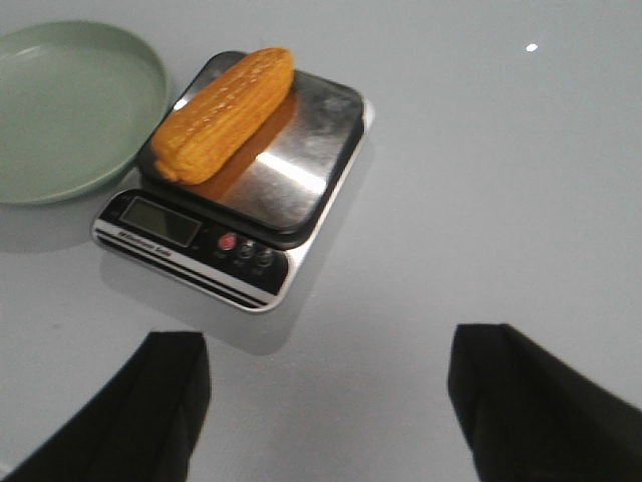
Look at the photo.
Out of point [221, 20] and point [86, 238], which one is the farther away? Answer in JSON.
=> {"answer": "point [221, 20]"}
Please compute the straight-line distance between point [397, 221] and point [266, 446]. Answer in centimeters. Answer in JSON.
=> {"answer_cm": 18.2}
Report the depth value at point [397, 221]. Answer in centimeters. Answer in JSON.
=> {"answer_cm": 37.6}
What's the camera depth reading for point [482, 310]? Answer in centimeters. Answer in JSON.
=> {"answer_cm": 34.3}
